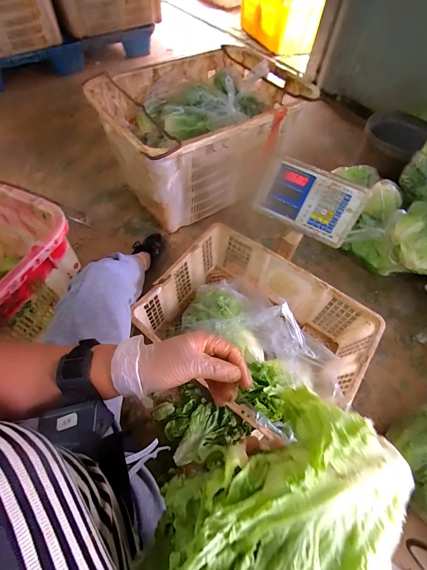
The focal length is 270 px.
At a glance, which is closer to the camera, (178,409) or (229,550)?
(229,550)

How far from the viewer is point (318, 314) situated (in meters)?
0.726

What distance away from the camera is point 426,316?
37.04 inches

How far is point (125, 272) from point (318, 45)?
6.153 feet

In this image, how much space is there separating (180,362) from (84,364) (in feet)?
0.350

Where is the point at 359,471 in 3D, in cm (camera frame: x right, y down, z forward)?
(11.6, 14.7, 21.6)

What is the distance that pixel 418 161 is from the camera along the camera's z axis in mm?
908

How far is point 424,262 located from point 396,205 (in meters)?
0.208

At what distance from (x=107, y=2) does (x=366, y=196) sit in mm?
1864

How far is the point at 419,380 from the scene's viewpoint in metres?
0.803

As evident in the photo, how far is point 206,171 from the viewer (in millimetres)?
901

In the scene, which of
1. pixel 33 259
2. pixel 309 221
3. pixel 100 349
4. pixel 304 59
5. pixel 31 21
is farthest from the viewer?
pixel 304 59

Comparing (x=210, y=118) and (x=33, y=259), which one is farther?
(x=210, y=118)

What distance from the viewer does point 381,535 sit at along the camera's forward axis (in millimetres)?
209

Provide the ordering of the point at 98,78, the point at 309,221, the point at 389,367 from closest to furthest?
the point at 309,221 < the point at 389,367 < the point at 98,78

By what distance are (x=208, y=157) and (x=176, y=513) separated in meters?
0.856

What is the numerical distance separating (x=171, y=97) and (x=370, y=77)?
1201 mm

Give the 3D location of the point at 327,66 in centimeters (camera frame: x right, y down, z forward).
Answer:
(64.1, -123.2, 154.1)

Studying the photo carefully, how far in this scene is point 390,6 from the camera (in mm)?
1192

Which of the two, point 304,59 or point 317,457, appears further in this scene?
point 304,59

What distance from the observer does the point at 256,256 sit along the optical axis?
748 mm

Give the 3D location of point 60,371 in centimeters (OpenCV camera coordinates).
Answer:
(-16.3, 9.2, 29.2)

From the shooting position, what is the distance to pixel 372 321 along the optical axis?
24.81 inches
